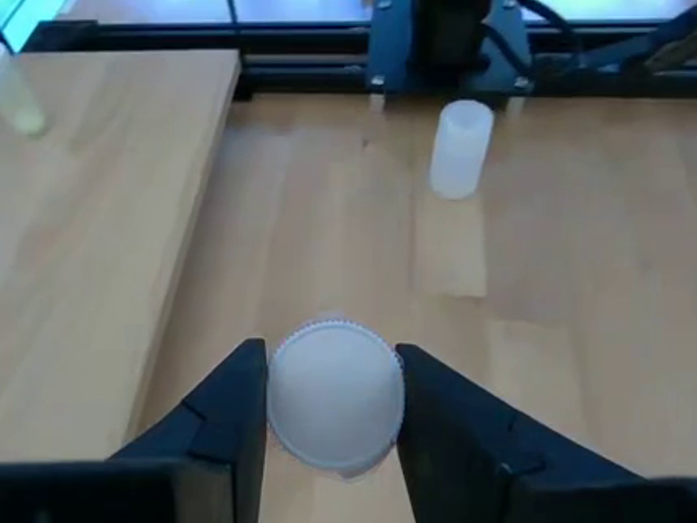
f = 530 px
Of point (80,437) and the shelf @ (25,289), the shallower in depth is point (80,437).
Relative to the camera, point (332,522) sits at a depth of 0.260 m.
The distance between the lens and point (30,424) is 0.241 m.
Weighing point (215,263) against point (234,413) for camera distance, the nearer is point (234,413).
In camera coordinates, point (606,179) has a depth of 0.389 m.
The segment joining the shelf @ (25,289) and point (30,424) has a length of 0.084 m.
Point (397,250) lies at roughly 0.354 m from the camera.
The Euclidean distance from point (397,250) to point (80,437) measures 0.218 m.
